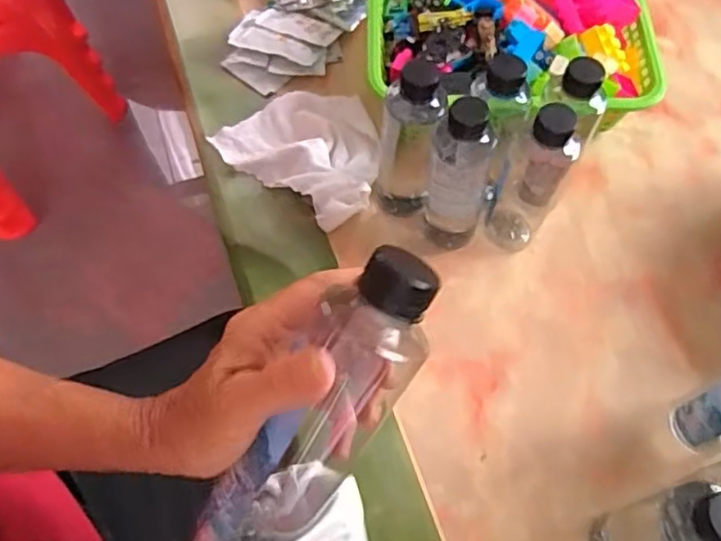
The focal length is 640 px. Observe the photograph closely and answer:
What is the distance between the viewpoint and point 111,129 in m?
1.328

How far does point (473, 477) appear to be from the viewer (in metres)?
0.541

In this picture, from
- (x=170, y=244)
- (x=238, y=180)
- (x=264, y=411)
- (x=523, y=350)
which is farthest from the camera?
(x=170, y=244)

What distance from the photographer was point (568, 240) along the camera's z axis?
65.3 centimetres

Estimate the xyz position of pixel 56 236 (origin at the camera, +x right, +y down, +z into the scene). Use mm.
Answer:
(-618, -69, 1308)

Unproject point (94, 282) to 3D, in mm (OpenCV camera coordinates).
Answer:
(-524, 23, 1270)

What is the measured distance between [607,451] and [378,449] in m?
0.195

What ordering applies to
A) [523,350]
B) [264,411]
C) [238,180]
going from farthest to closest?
[238,180] > [523,350] > [264,411]

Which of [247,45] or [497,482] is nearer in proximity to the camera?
[497,482]

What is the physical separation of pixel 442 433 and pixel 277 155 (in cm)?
32.5

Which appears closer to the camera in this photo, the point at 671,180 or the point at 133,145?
the point at 671,180

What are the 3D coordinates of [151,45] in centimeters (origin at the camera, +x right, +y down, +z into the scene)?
(-53.7, -57.9, 166.0)

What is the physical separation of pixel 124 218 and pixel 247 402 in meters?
1.126

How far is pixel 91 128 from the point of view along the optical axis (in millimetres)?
1334

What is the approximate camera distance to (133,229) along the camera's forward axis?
1.297 m

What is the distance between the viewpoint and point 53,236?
1.308 meters

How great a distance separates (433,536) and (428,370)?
5.58 inches

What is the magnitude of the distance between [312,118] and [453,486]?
405 millimetres

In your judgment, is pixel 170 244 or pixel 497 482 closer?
pixel 497 482

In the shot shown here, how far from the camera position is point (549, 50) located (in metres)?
0.666

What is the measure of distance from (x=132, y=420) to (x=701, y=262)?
55.8 centimetres

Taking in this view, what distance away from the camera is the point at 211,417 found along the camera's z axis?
282mm

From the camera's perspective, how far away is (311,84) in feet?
2.429
